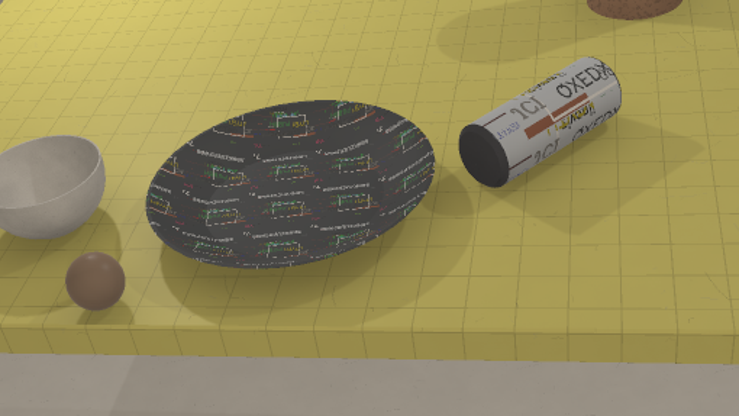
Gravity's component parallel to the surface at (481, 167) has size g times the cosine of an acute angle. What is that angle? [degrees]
0°

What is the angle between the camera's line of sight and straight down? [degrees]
55°

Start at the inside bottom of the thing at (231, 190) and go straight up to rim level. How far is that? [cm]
2 cm

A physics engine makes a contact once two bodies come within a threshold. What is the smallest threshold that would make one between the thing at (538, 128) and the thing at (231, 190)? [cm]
2 cm

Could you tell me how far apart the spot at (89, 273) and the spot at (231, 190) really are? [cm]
16 cm

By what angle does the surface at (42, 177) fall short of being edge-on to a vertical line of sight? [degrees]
33°

